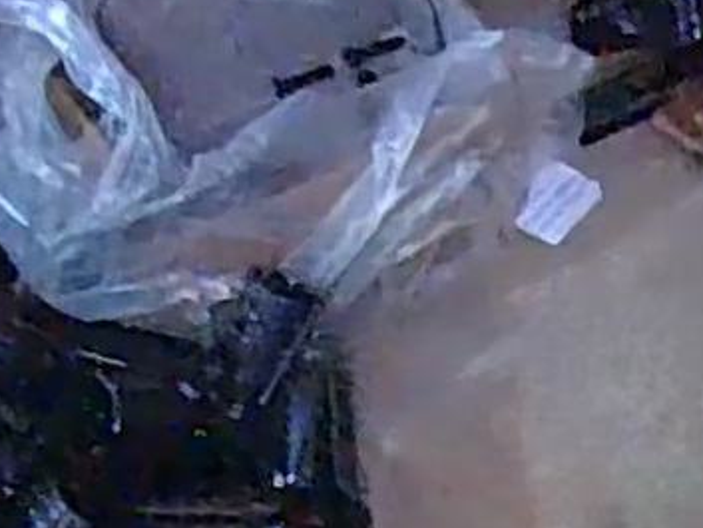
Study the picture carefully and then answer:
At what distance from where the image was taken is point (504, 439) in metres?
0.573

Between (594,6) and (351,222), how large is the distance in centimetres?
20.3

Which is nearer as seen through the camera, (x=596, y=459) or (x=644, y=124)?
(x=596, y=459)

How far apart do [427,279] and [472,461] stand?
8.7 centimetres

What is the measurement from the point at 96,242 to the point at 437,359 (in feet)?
0.529

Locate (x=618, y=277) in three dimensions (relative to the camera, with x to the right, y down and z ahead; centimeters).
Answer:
(12.4, 0.6, 61.8)

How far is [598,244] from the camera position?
629mm

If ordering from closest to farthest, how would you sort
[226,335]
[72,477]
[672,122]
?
[72,477] < [226,335] < [672,122]

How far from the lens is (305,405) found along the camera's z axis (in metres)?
0.543

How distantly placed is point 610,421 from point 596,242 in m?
0.097

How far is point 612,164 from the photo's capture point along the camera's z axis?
0.654 metres

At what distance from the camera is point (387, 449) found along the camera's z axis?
0.568m

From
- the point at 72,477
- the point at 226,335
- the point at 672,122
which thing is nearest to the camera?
the point at 72,477

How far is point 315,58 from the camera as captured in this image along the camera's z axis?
0.704 metres

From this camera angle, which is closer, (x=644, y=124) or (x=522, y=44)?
(x=522, y=44)

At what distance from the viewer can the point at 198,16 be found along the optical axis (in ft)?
2.216

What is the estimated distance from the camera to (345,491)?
1.696ft

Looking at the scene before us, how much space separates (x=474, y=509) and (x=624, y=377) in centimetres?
9.3

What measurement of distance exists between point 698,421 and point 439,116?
0.562ft

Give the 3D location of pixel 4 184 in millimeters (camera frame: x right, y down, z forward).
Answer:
(-132, -30, 539)

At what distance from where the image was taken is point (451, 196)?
56.0cm

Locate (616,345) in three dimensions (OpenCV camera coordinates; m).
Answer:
(0.119, 0.036, 0.595)

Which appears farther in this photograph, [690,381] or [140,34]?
[140,34]
